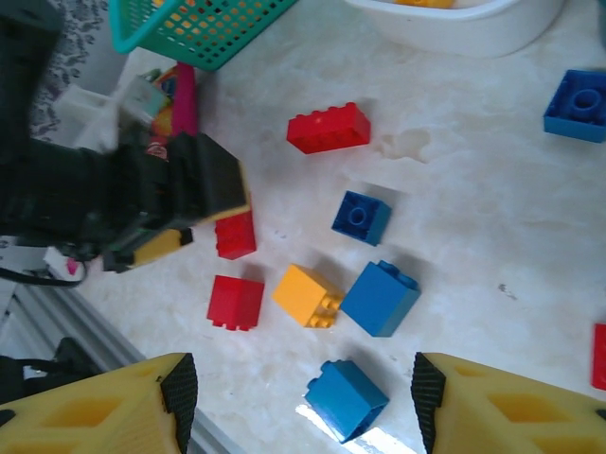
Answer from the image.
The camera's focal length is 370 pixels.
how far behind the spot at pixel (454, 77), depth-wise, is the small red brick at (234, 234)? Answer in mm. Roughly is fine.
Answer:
Relative to the camera, the small red brick at (234, 234) is deeper than the spot at pixel (454, 77) by 61mm.
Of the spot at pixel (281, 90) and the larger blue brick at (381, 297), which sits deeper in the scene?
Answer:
Between the spot at pixel (281, 90) and the larger blue brick at (381, 297), the greater distance from the camera belongs to the spot at pixel (281, 90).
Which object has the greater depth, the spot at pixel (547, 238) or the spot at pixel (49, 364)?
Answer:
Checking the spot at pixel (547, 238) against the spot at pixel (49, 364), the farther from the camera turns out to be the spot at pixel (49, 364).
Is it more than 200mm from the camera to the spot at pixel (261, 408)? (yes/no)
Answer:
Yes.
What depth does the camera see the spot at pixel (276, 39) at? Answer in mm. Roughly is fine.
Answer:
In camera coordinates, the spot at pixel (276, 39) has a depth of 403mm.
